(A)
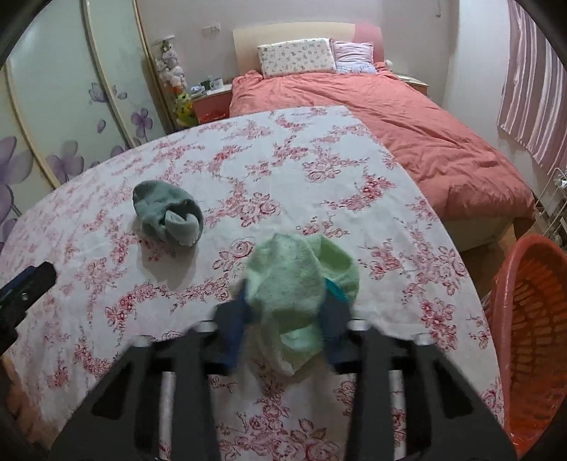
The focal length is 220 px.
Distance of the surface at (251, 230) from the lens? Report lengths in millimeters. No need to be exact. roughly 171 millimeters
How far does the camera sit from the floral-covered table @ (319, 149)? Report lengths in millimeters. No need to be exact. roughly 238 millimeters
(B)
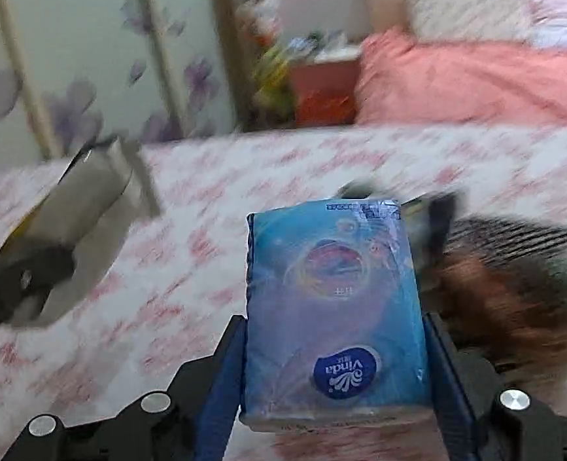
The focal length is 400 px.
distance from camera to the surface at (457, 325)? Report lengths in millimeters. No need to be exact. roughly 193 millimeters
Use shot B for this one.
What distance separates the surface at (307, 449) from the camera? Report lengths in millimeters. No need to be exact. roughly 200 millimeters
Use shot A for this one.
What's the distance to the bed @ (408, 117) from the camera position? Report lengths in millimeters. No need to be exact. roughly 895 millimeters
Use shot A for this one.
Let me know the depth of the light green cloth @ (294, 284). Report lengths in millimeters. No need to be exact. roughly 103 millimeters
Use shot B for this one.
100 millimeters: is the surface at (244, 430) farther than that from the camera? yep
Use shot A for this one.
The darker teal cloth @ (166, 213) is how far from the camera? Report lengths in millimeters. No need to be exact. roughly 148 millimeters
